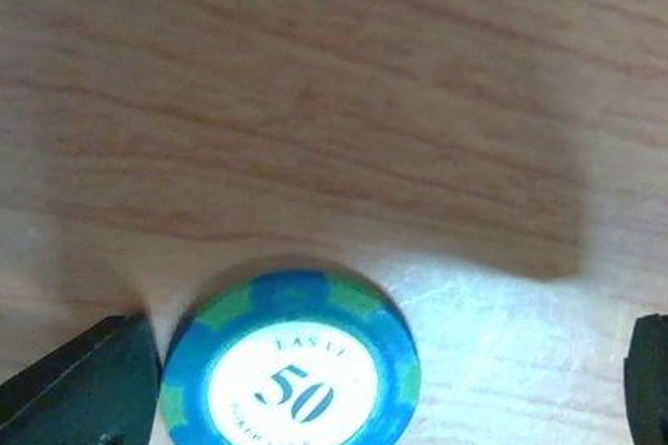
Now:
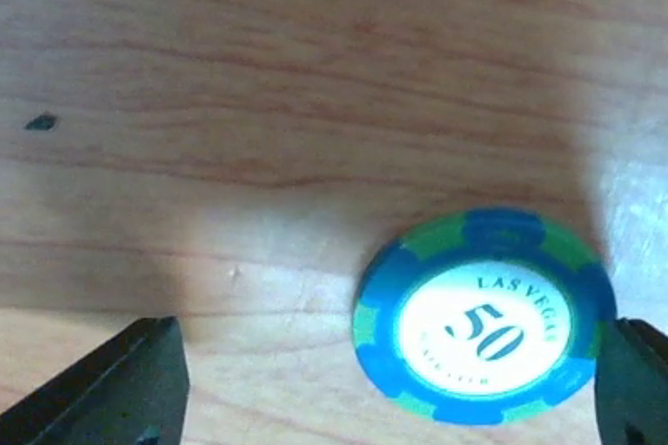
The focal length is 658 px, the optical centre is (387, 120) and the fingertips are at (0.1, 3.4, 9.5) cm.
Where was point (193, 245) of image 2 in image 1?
[108, 295]
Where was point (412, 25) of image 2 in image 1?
[350, 98]
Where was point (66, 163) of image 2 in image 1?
out of view
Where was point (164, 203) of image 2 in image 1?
[86, 250]
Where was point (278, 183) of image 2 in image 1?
[205, 236]
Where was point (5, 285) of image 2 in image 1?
out of view
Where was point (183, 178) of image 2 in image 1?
[109, 225]
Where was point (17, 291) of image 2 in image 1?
out of view
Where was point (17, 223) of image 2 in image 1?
out of view
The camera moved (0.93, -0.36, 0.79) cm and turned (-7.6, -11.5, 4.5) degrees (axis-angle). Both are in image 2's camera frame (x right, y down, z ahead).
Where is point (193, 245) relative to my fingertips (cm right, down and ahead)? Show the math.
In image 1: (108, 295)
Lens distortion: small
Without the rotation = (108, 295) rotated by (7.6, 11.5, -4.5) degrees = (268, 211)
Disparity in x = 268 - 193 = 75 px
Pixels from centre = 268 - 387 = -119 px
Depth = (focal length · move right - pixels from centre · move ahead) / disparity = (658 · 0.93 - (-119) · 0.79) / 75 = (611.94 - (-94.01)) / 75 = 705.95 / 75 = 9.4 cm
Right of the camera = (x - centre x) · depth / focal length = (193 - 387) · 9.4 / 658 = -2.8 cm
Down from the camera = (y - centre y) · depth / focal length = (245 - 120) · 9.4 / 658 = 1.8 cm
Offset = (right, down, depth) - fingertips = (-2.8, 1.8, 9.4) - (0.1, 3.4, 9.5) = (-2.9, -1.6, -0.1) cm
Would closing now pinch that exact spot? maybe
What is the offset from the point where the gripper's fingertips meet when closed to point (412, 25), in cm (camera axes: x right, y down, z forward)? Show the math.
In image 1: (350, 98)
Lens distortion: small
Without the rotation = (350, 98) rotated by (7.6, 11.5, -4.5) degrees = (478, 7)
Disparity in x = 478 - 412 = 66 px
Pixels from centre = 478 - 387 = 91 px
Depth = (focal length · move right - pixels from centre · move ahead) / disparity = (658 · 0.93 - 91 · 0.79) / 66 = (611.94 - 71.89) / 66 = 540.05 / 66 = 8.2 cm
Right of the camera = (x - centre x) · depth / focal length = (412 - 387) · 8.2 / 658 = 0.3 cm
Down from the camera = (y - centre y) · depth / focal length = (25 - 120) · 8.2 / 658 = -1.2 cm
Offset = (right, down, depth) - fingertips = (0.3, -1.2, 8.2) - (0.1, 3.4, 9.5) = (0.2, -4.6, -1.3) cm
Would closing now pinch that exact spot? no
